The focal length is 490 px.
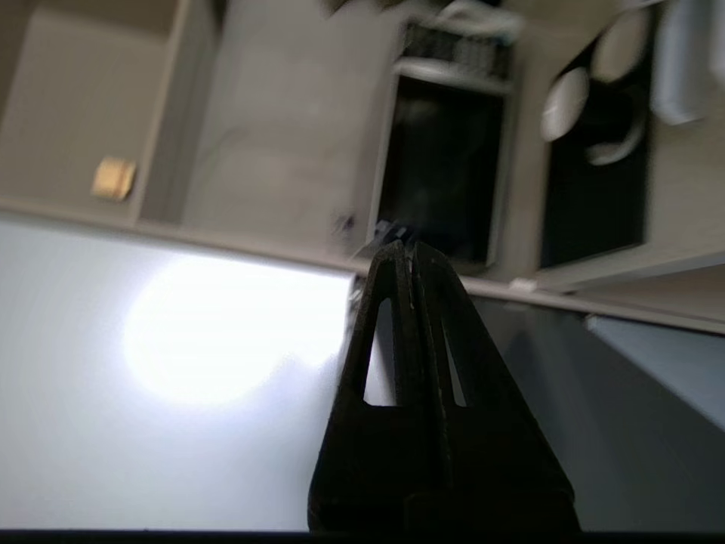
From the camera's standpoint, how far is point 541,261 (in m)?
0.90

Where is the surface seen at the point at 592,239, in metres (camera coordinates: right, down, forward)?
(0.353, -0.050, 0.741)

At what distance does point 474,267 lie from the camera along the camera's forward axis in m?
1.03

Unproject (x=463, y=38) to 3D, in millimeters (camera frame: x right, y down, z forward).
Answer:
(235, -544, 1129)

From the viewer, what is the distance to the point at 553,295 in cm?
84.4

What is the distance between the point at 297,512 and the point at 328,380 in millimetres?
186

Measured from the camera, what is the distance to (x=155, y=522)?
2.072 feet

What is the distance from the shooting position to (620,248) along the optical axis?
2.189 feet

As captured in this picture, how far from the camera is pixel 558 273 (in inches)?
32.74

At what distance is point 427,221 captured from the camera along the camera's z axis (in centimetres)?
103.1

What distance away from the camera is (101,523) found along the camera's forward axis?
0.63 metres
